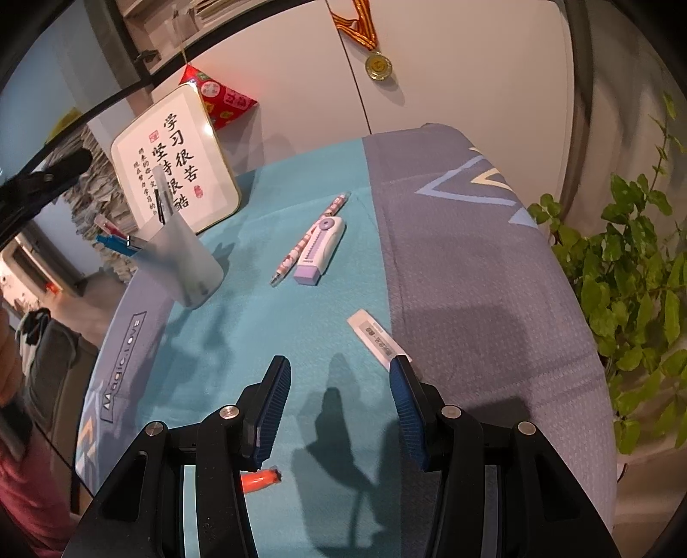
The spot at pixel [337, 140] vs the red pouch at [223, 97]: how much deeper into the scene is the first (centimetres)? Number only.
14.6
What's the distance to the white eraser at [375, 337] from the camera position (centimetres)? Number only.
17.0
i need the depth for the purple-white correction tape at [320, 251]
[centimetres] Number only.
22.9
